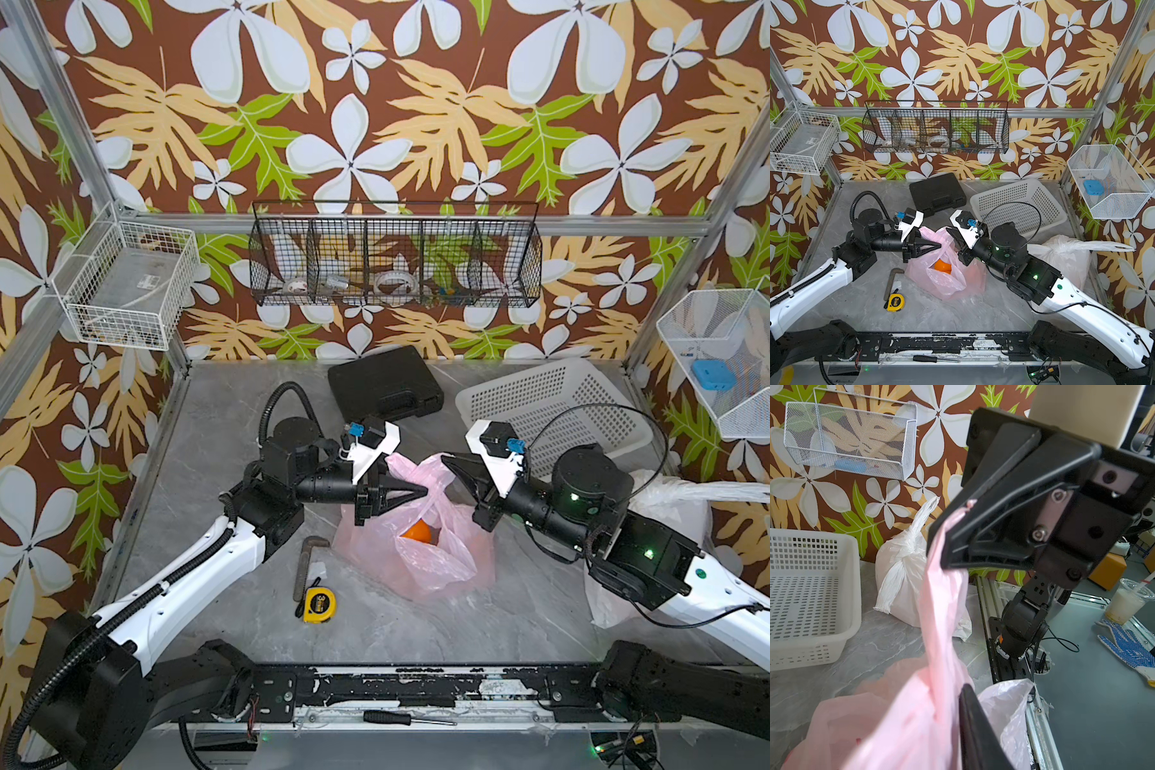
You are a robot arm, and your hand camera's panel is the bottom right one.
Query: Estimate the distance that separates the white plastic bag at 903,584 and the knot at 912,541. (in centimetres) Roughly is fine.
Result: roughly 11 centimetres
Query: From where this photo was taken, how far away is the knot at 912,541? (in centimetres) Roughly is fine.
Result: It's 51 centimetres away.
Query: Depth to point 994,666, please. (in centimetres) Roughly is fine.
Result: Estimated at 48 centimetres.
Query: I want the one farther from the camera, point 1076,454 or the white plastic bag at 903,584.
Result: The white plastic bag at 903,584 is more distant.
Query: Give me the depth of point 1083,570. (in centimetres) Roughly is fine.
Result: Estimated at 13 centimetres.
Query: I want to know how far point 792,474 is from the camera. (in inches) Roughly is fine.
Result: 23 inches from the camera.
